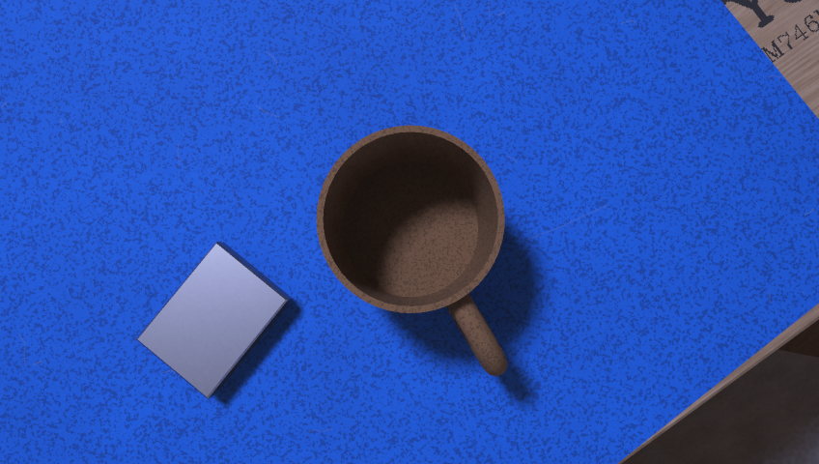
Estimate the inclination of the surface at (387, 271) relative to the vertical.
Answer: 90°
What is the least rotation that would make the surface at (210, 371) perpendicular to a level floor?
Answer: 90°
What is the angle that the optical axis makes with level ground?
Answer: 86°
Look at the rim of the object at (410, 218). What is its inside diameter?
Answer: 0.067m
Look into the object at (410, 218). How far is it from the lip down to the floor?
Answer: 0.054m
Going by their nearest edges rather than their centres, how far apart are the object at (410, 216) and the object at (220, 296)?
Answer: 0.029m
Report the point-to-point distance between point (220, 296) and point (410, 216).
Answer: 0.093m
